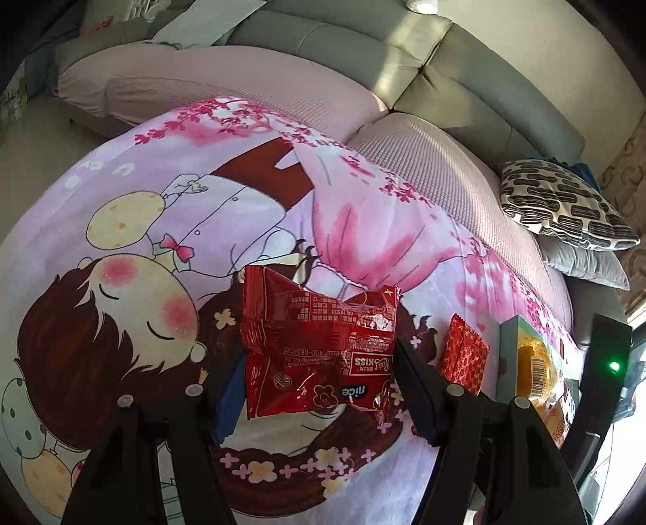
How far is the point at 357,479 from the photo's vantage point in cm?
12.4

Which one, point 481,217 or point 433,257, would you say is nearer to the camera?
point 433,257

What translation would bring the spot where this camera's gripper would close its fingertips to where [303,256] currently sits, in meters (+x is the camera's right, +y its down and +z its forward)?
(-0.014, -0.052, 0.060)

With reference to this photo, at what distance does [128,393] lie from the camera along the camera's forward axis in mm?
101

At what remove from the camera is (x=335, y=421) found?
5.64 inches

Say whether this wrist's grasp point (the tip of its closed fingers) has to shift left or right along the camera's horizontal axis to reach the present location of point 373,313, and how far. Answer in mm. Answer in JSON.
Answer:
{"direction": "right", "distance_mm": 24}

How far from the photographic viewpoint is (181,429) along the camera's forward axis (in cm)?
5.4

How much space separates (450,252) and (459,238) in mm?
49

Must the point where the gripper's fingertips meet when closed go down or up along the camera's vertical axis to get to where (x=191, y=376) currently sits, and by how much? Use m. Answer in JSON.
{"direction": "down", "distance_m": 0.025}

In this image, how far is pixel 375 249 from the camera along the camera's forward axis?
0.751 feet

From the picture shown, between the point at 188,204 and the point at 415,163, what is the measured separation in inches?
14.93

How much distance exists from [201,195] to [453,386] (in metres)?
0.20

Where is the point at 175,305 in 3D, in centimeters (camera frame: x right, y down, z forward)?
(-9.3, 1.7, 13.8)

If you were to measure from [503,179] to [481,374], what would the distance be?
569 mm

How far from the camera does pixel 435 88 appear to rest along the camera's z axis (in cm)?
60.6

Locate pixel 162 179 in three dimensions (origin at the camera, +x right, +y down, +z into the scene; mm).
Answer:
(-137, -85, 170)

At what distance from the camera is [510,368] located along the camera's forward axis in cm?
19.7

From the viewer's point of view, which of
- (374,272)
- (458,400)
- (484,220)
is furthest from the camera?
(484,220)

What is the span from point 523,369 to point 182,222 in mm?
349

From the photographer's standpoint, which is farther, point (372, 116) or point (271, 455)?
point (372, 116)

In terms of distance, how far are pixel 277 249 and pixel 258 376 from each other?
106mm

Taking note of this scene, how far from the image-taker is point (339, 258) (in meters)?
0.20

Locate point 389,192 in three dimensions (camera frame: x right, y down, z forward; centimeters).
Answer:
(8.5, -10.8, 29.1)

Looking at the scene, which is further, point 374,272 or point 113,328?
point 374,272

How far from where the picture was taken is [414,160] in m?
0.39

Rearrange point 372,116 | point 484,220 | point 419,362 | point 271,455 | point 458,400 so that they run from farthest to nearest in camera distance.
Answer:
point 372,116 → point 484,220 → point 271,455 → point 419,362 → point 458,400

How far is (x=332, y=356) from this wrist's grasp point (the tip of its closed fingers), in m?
0.03
